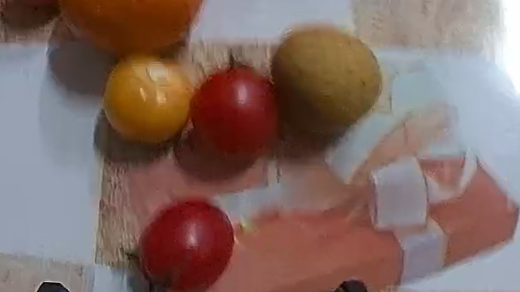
If the red cherry tomato seen at (233, 111) and the tan fruit seen at (325, 74) exchange spots in this image, where does the tan fruit seen at (325, 74) sit relative to the red cherry tomato seen at (233, 111), right or left?
Answer:
left
To push the tan fruit seen at (325, 74) toward the red cherry tomato seen at (233, 111), should I put my hand on the right or left side of the tan fruit seen at (325, 74), as seen from the camera?
Answer:
right
